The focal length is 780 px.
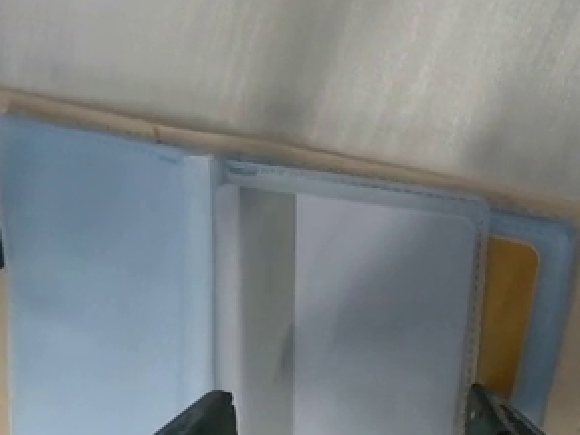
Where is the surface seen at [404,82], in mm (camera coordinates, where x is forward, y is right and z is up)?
(147, 22, 25)

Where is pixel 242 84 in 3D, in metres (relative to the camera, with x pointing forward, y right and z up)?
(0.165, -0.009, 0.027)

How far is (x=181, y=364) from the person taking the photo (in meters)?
0.188

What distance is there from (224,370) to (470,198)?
0.073 metres

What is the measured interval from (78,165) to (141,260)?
0.089 feet

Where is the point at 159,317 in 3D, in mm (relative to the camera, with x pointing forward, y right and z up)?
(188, -31, -24)

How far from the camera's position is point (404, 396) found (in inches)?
6.27

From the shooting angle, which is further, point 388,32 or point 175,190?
point 175,190

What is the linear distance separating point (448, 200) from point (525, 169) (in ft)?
0.052

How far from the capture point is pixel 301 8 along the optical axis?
15.5 centimetres

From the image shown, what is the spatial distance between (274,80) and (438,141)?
37 mm

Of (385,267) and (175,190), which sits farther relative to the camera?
(175,190)

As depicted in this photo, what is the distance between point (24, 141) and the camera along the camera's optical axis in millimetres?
198

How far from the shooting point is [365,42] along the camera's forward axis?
0.149 m

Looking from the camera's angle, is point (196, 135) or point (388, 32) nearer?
point (388, 32)

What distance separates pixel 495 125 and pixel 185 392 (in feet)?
0.325

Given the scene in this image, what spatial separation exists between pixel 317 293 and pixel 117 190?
2.17 inches

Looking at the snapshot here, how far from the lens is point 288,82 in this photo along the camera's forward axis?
0.523 feet

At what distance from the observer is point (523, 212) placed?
14.1 cm

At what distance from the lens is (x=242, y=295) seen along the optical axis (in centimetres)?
17.5

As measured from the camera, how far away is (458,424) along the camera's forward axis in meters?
0.155
